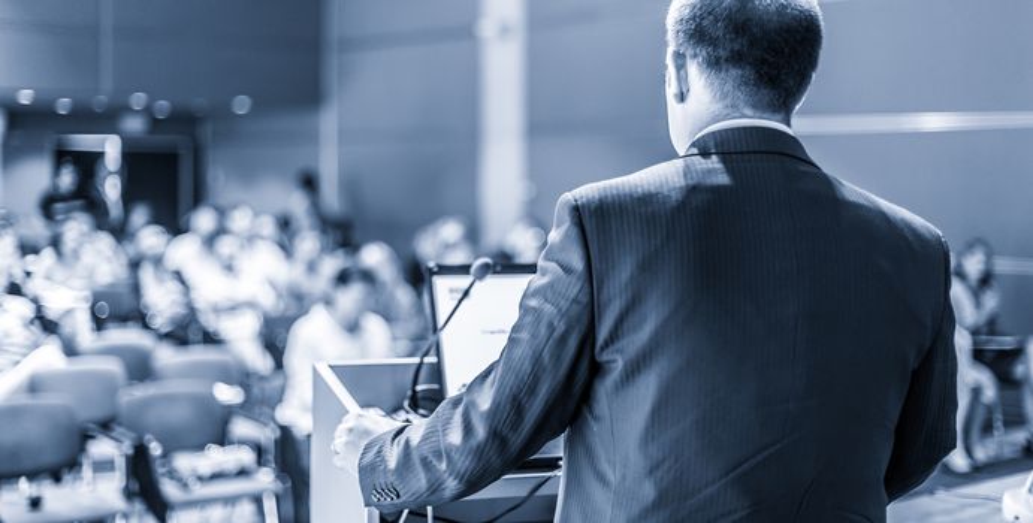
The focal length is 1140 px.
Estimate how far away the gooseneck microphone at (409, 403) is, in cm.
230.7
